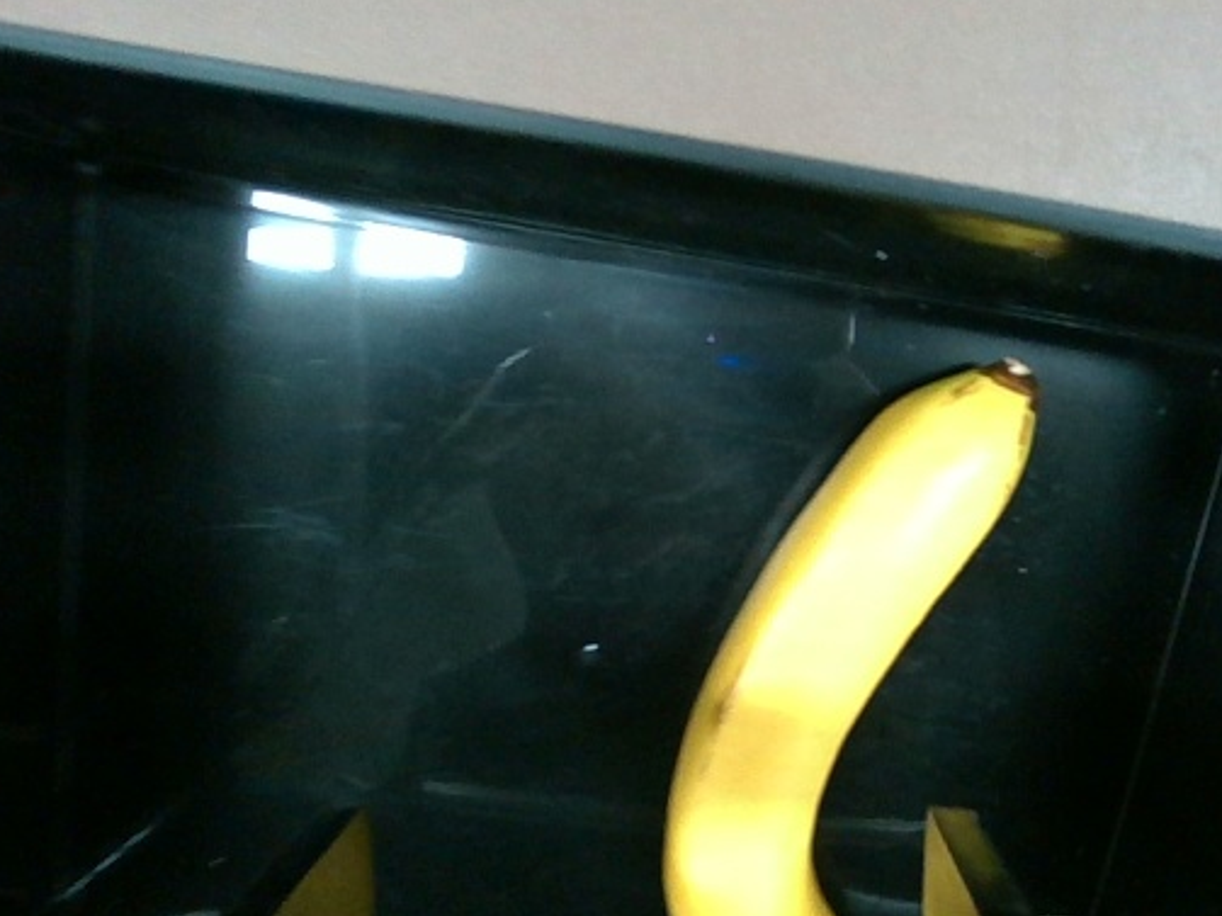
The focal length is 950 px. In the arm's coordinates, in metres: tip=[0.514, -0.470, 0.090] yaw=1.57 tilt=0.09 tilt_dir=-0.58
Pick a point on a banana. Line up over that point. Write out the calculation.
Banana: pixel (912, 499)
Spot straight below the gripper: (685, 679)
Error right in the picture ≈ 0.053 m
Error up in the picture ≈ 0.054 m
Picture right, in the arm's axes = (cos(yaw), sin(yaw)) = (cos(1.57), sin(1.57)) = (0.001, 1.000)
Picture up, in the arm's axes = (-sin(yaw), cos(yaw)) = (-1.000, 0.001)
Move = error right * picture right + error up * picture up = 0.053 * (0.001, 1.000) + 0.054 * (-1.000, 0.001) = (-0.054, 0.053) m
Goal = tip + move = (0.514, -0.470) + (-0.054, 0.053) = (0.460, -0.417) m
Length of the move = sqrt((-0.054)^2 + 0.053^2) = 0.076 m
Already lined up (within 0.02 m)? 0.076 >= 0.02, so no
